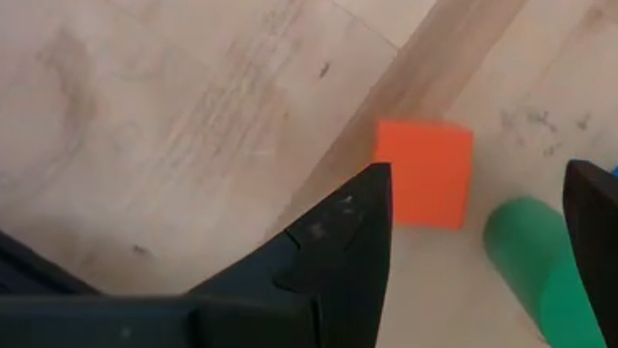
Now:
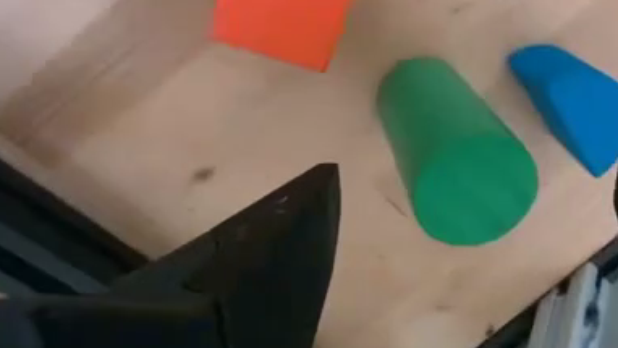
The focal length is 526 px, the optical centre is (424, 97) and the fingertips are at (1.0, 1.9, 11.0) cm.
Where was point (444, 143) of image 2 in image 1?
[552, 271]
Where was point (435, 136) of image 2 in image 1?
[545, 266]
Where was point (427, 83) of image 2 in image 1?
[528, 220]
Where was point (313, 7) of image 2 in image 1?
[443, 177]
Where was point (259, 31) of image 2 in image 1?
[407, 206]
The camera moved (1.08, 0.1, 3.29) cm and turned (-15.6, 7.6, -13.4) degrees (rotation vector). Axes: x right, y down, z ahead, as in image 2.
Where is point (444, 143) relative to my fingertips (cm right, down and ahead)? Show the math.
Match in image 1: (552, 271)
Lens distortion: small
Without the rotation = (552, 271) rotated by (15.6, -7.6, 13.4) degrees = (451, 136)
Shift in x = 451 - 444 = 7 px, too small to triangulate
Estimated depth ~ 11.9 cm
Right of the camera = (x - centre x) * depth / focal length = (444 - 424) * 11.9 / 526 = 0.5 cm
Down from the camera = (y - centre y) * depth / focal length = (143 - 97) * 11.9 / 526 = 1.0 cm
From the fingertips = (right, down, depth) - fingertips = (0.5, 1.0, 11.9) - (1.0, 1.9, 11.0) = (-0.5, -0.9, 0.9) cm
Is that point where the fingertips would close? maybe
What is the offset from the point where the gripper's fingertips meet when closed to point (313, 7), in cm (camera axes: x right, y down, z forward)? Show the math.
Match in image 1: (443, 177)
Lens distortion: small
Without the rotation = (443, 177) rotated by (15.6, -7.6, 13.4) degrees = (371, 28)
Shift in x = 371 - 313 = 58 px
Pixels from centre = 371 - 424 = -53 px
Depth = (focal length * move right - pixels from centre * move ahead) / shift = (526 * 1.08 - (-53) * 3.29) / 58 = (568.08 - (-174.37)) / 58 = 742.45 / 58 = 12.8 cm
Right of the camera = (x - centre x) * depth / focal length = (313 - 424) * 12.8 / 526 = -2.7 cm
Down from the camera = (y - centre y) * depth / focal length = (7 - 97) * 12.8 / 526 = -2.2 cm
From the fingertips = (right, down, depth) - fingertips = (-2.7, -2.2, 12.8) - (1.0, 1.9, 11.0) = (-3.7, -4.1, 1.8) cm
Is that point where the fingertips would close? no
